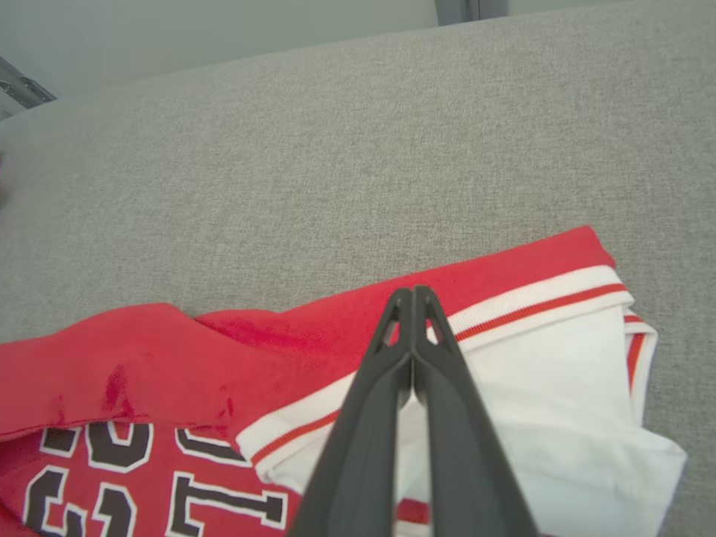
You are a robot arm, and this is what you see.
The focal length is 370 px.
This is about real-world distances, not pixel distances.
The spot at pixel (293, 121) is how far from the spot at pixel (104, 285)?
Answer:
163 mm
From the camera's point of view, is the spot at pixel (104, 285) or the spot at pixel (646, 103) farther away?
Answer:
the spot at pixel (104, 285)
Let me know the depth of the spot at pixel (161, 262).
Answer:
239 mm
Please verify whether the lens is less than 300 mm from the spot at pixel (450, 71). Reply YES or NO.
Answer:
YES
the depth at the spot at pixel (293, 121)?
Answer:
261 mm
